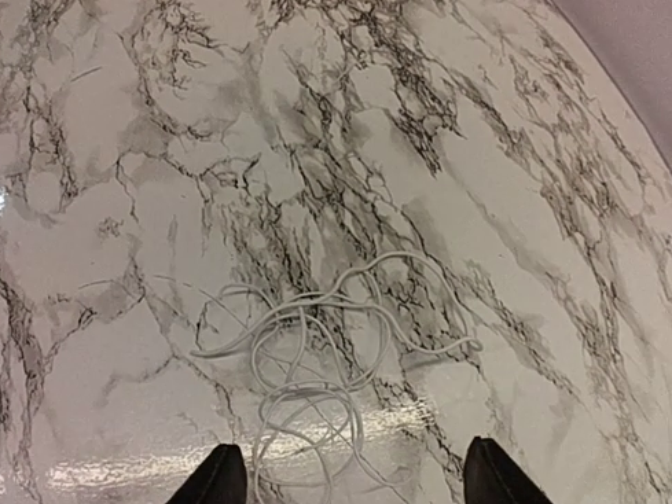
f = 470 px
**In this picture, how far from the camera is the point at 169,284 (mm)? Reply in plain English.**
The point at 169,284 sits 272 millimetres from the camera.

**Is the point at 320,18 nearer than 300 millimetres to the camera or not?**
no

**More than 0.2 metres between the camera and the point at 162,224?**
yes

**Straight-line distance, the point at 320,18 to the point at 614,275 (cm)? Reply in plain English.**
The estimated distance from the point at 614,275 to the point at 320,18 is 35.6 centimetres.

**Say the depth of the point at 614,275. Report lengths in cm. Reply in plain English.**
From where the picture was taken, the point at 614,275 is about 35.1 centimetres away.

